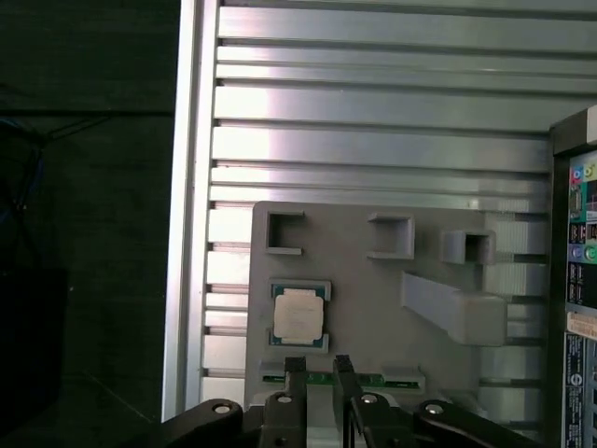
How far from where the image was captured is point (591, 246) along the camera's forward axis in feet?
1.007

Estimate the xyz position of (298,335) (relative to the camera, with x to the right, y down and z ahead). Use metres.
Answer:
(0.001, 0.096, 0.330)

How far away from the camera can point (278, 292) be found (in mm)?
334

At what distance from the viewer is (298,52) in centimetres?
35.9

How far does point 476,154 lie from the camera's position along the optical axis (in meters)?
0.355

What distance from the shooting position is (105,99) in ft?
3.988

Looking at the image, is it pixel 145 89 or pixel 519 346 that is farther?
pixel 145 89

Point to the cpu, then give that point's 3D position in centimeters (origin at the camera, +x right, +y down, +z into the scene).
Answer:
[298, 313], at (0.2, 7.6, 33.0)

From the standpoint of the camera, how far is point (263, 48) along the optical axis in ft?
1.179

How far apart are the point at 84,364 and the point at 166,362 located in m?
1.045

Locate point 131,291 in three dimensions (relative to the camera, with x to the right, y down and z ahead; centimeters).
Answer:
(-53.3, 20.5, 118.5)

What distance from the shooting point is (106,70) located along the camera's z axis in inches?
48.05

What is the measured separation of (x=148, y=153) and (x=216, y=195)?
37.85 inches

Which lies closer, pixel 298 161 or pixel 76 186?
pixel 298 161

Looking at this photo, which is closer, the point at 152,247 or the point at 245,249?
the point at 245,249

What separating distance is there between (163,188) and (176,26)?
54.0 centimetres

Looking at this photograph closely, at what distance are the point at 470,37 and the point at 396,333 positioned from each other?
29.5cm

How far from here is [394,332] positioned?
1.129 feet
